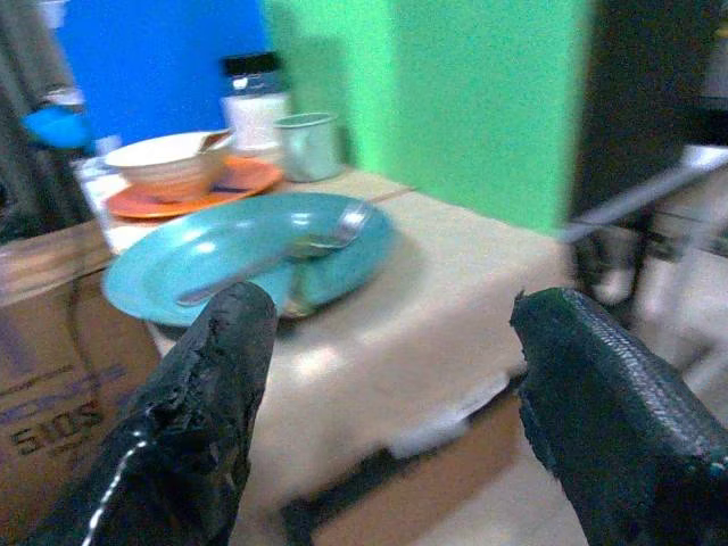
Tell me if pixel [486, 308] is beyond 51 cm from the camera.

no

Guess how far pixel [327, 353] is from the lens.

29.9 cm

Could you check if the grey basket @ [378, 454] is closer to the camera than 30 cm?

grey basket not found

Compute the norm of the vector from pixel [447, 253] to the plate @ [229, 256].

19.7 cm

